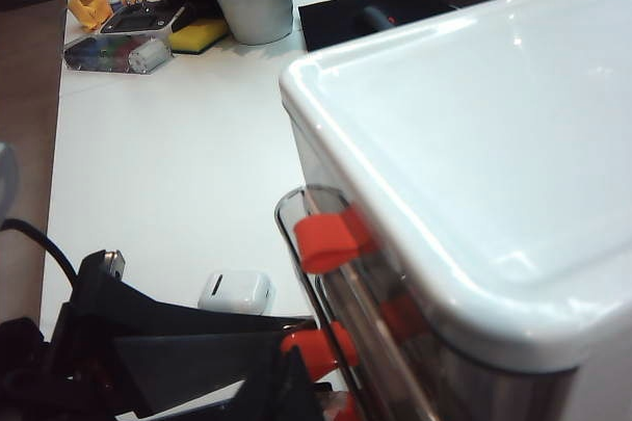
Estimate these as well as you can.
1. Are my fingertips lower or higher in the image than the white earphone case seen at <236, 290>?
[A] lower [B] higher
A
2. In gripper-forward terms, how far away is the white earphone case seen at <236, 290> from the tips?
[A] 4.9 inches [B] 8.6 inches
B
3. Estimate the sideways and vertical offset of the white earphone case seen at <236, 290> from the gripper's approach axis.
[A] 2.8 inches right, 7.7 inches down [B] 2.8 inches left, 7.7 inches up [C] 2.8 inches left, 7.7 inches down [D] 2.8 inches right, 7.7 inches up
C
